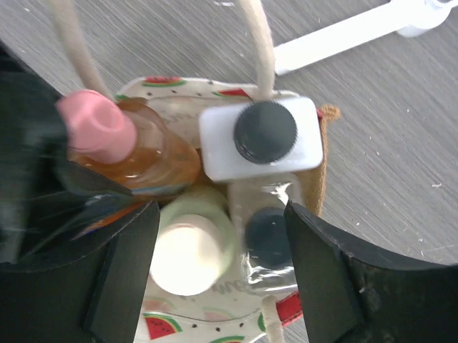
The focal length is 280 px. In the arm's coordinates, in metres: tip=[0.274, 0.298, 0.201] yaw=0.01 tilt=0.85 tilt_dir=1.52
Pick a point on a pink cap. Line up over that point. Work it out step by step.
Pink cap: at (102, 133)
Going straight down, the gripper lands at: (216, 196)
Offset right in the picture ≈ -0.057 m
Offset up in the picture ≈ 0.038 m
Picture right, in the arm's axes = (cos(yaw), sin(yaw)) = (cos(0.01), sin(0.01)) = (1.000, 0.010)
Picture up, in the arm's axes = (-sin(yaw), cos(yaw)) = (-0.010, 1.000)
Move = offset right × picture right + offset up × picture up = -0.057 × (1.000, 0.010) + 0.038 × (-0.010, 1.000) = (-0.057, 0.037) m
Target = tip + move = (0.274, 0.298) + (-0.057, 0.037) = (0.217, 0.335) m
Length of the move = √((-0.057)² + 0.037²) = 0.068 m
Already lined up (within 0.02 m)? 0.068 ≥ 0.02, so no
